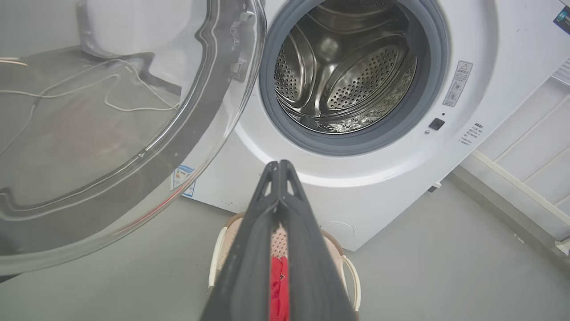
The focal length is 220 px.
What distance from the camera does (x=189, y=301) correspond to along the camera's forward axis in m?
0.466

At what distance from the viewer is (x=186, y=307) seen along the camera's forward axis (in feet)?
1.497

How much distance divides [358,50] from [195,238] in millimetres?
760

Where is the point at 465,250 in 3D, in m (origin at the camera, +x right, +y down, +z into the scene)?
(0.841, 0.446, 0.965)

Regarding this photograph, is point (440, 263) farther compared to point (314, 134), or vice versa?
point (440, 263)

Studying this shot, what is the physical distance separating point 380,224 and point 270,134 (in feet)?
1.319

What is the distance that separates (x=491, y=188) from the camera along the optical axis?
1.401 m

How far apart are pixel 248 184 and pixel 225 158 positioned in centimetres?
9.5

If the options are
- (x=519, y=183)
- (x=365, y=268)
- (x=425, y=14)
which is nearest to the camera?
(x=425, y=14)

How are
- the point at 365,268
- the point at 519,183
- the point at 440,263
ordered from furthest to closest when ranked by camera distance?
the point at 519,183 → the point at 440,263 → the point at 365,268

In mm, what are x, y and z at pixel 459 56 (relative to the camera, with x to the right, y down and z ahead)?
(308, -170, 367)

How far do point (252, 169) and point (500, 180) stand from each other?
68.28 inches

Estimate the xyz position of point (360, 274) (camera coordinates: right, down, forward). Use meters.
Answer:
(0.246, 0.381, 0.677)

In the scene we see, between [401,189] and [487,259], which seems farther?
[487,259]

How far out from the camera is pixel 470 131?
1.380ft

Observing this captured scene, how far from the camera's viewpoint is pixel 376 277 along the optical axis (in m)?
0.690

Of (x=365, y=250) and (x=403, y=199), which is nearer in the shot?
(x=403, y=199)

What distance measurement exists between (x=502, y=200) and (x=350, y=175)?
151.2 centimetres

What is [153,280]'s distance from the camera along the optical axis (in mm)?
471

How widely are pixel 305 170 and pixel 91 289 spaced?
0.511 m

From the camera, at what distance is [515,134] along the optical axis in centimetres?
128.3

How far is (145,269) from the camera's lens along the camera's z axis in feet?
1.577

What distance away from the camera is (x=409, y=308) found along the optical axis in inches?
25.41
